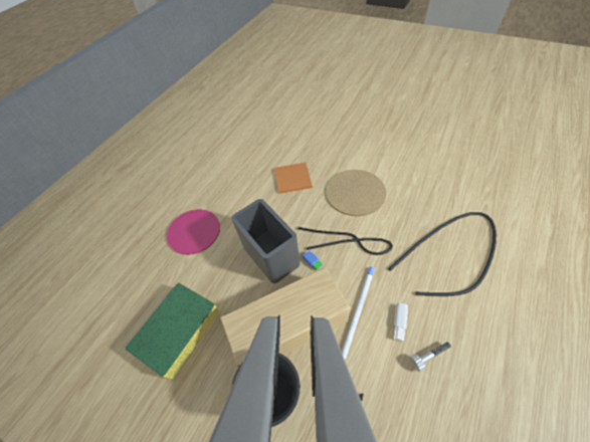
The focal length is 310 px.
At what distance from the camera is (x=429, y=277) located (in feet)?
1.455

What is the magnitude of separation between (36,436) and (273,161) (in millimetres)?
521

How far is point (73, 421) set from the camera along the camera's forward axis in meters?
0.371

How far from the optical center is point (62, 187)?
60.6 cm

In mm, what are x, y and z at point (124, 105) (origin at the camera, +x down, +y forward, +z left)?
(-256, 691, 380)

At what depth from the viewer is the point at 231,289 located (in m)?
0.455

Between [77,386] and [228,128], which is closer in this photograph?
[77,386]

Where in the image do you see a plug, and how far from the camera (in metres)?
(400,321), 0.400 metres

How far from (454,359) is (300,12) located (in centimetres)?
102.9

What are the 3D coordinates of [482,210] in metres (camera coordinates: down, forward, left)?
(-0.017, 0.503, -0.306)

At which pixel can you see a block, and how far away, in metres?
(292,311), 0.371 metres

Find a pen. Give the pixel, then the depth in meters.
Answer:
(357, 311), 0.415 meters

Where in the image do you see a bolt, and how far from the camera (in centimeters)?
(427, 357), 37.1 centimeters

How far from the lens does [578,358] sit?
14.61 inches

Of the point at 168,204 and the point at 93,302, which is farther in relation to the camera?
the point at 168,204

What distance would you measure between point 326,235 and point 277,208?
0.100m

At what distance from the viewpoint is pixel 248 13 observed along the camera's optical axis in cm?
94.9

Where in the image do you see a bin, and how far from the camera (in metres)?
[268, 239], 0.497 metres

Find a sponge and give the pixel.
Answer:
(173, 330)

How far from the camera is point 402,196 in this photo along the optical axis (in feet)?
1.744

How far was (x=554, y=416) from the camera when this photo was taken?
1.115ft

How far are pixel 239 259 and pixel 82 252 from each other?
0.883 ft

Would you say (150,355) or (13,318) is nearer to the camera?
(150,355)
